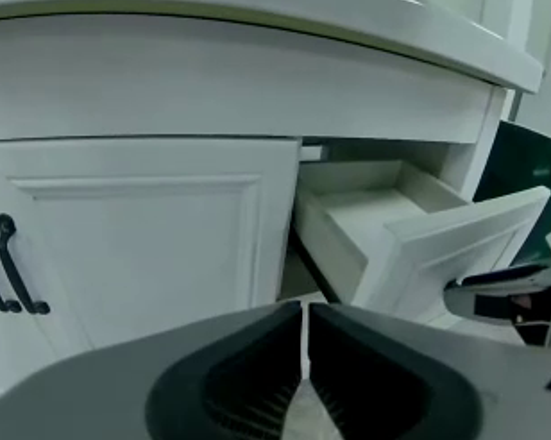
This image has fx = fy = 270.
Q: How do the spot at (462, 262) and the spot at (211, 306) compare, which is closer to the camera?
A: the spot at (462, 262)
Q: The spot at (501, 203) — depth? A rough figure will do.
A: approximately 20 cm
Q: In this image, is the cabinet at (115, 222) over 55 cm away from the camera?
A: no
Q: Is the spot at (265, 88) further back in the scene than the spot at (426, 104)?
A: no
